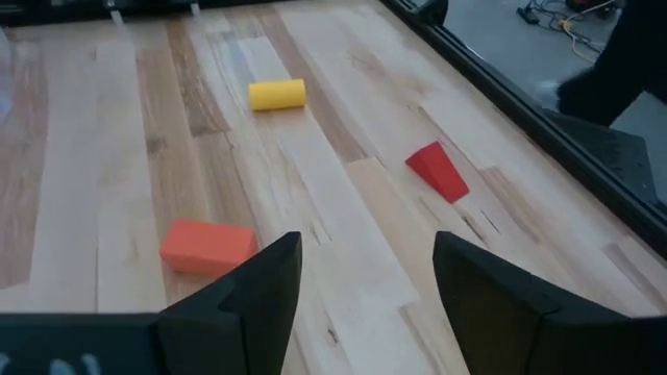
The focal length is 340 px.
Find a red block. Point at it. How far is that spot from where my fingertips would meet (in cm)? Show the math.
Where the fingertips would meet: at (370, 247), depth ≈ 10.9 cm
Red block: at (429, 161), depth ≈ 32.7 cm
Ahead = object depth - fingertip depth = 32.7 - 10.9 = 21.8 cm
Right of the fingertips ≈ 7.9 cm
Down from the fingertips ≈ -4.6 cm
Total distance = √(ahead² + right² + down²) = √(21.8² + 7.9² + (-4.6)²) = 23.6 cm
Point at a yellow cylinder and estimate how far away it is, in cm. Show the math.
Pixel: (281, 94)
Opposite edges: (250, 97), (306, 92)
Apparent size = √((306 - 250)² + (97 - 92)²) = 56 px
Actual size ≈ 6.1 cm
Depth = focal length × actual size / apparent size = 340 × 6.1 / 56 = 37.0 cm
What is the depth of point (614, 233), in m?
0.312
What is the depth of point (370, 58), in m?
0.472
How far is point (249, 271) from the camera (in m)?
0.076
